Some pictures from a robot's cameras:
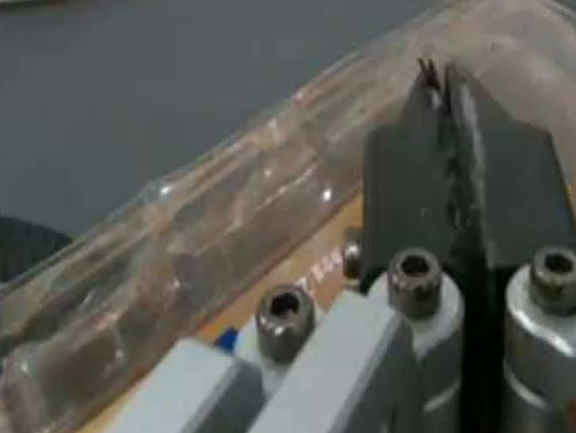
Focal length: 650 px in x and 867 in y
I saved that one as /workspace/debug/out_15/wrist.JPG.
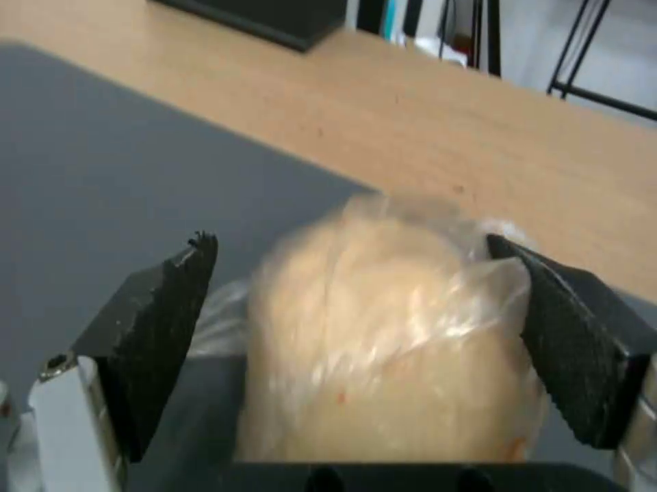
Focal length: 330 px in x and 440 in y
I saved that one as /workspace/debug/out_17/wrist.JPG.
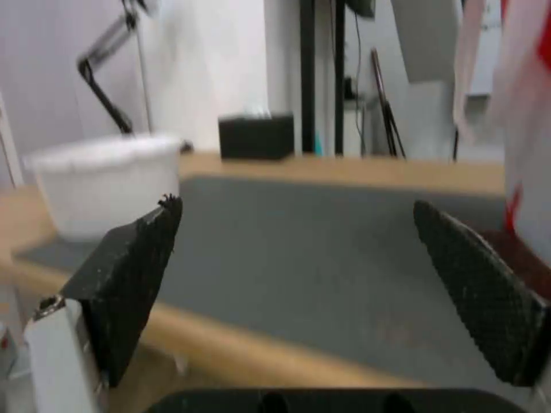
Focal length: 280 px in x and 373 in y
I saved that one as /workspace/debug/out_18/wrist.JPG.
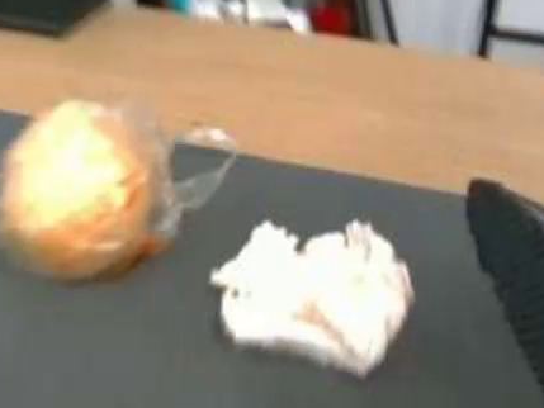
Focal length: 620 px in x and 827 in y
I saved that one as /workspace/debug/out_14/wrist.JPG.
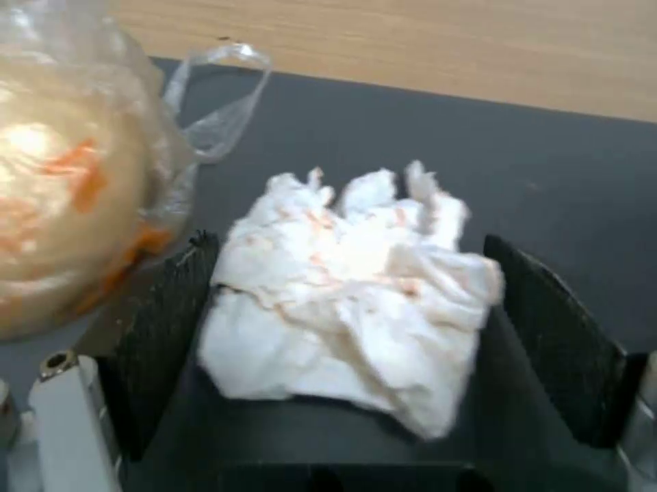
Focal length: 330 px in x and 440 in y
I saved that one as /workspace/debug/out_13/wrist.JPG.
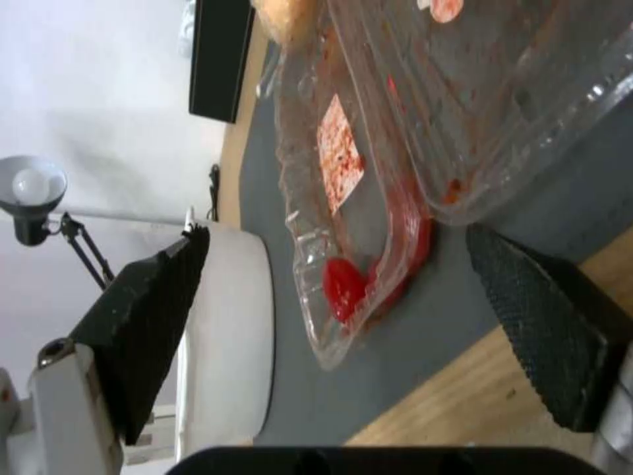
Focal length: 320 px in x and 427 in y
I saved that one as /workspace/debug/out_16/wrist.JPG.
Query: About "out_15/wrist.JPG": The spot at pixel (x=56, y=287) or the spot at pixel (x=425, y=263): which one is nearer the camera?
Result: spot at pixel (x=425, y=263)
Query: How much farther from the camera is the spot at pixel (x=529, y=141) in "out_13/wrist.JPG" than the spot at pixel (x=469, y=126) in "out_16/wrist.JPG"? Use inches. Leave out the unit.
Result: 1.5
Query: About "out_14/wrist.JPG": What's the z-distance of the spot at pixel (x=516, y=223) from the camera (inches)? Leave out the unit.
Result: 4.8
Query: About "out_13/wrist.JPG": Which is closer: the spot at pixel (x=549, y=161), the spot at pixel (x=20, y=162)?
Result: spot at pixel (x=20, y=162)
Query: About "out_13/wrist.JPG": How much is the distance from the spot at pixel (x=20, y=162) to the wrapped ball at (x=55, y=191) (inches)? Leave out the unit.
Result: 0.3
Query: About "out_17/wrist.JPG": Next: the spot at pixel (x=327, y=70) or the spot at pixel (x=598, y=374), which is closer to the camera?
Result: spot at pixel (x=598, y=374)
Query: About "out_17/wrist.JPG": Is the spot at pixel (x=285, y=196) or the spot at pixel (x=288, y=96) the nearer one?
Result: spot at pixel (x=285, y=196)
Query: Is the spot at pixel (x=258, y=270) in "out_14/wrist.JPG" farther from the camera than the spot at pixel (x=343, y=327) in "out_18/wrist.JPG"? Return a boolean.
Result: true
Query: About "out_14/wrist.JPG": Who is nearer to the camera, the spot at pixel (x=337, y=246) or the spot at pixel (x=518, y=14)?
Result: spot at pixel (x=337, y=246)
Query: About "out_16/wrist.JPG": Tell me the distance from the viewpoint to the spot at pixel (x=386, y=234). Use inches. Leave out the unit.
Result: 7.1
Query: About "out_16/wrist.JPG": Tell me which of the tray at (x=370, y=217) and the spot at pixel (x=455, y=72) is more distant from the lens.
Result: tray at (x=370, y=217)
